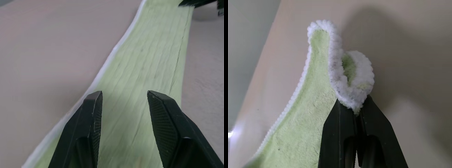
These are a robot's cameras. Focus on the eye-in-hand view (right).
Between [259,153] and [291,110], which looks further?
[259,153]

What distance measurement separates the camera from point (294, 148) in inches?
6.71

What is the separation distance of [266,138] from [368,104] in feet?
0.797

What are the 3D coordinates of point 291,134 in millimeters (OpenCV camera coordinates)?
(-62, 66, 181)

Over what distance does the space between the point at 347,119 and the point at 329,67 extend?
0.033 metres

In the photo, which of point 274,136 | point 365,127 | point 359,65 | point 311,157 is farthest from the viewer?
point 274,136

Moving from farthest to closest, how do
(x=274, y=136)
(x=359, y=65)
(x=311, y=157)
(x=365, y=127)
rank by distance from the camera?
(x=274, y=136) → (x=311, y=157) → (x=359, y=65) → (x=365, y=127)

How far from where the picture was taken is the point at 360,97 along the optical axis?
0.069 meters

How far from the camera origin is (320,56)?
0.441 ft

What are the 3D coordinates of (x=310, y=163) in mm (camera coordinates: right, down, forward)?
(-28, 79, 137)

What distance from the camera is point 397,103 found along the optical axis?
3.67 inches

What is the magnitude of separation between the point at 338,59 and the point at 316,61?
0.190 feet

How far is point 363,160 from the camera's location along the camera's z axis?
6.7 centimetres

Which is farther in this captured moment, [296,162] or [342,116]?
[296,162]

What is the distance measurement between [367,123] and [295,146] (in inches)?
5.37

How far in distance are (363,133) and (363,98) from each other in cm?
1.7

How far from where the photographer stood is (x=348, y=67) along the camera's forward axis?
0.296ft

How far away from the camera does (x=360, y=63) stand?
8.7 centimetres

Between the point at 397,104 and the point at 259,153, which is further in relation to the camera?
the point at 259,153

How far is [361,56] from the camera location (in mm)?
94

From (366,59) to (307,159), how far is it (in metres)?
0.117

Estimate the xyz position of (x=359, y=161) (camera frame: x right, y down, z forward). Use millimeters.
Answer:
(11, 40, 71)

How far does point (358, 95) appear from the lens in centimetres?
6.9
